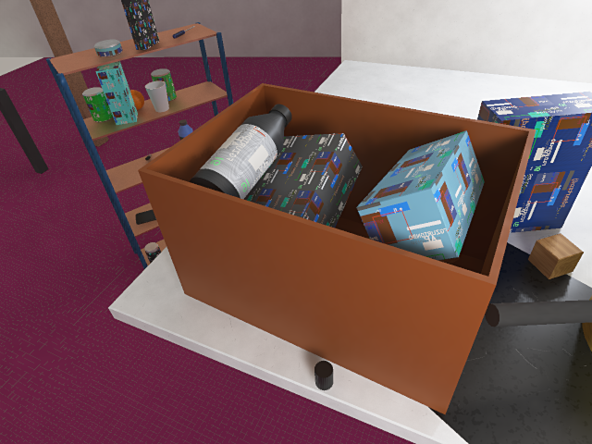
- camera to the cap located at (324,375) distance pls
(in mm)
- 467 mm.
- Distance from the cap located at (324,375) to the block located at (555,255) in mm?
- 362 mm.
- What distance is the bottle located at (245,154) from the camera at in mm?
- 480 mm.
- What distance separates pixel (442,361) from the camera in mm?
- 398 mm.
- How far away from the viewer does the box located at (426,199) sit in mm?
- 355 mm.
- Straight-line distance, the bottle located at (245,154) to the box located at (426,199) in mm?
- 221 mm.
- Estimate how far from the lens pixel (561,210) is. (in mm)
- 635 mm.
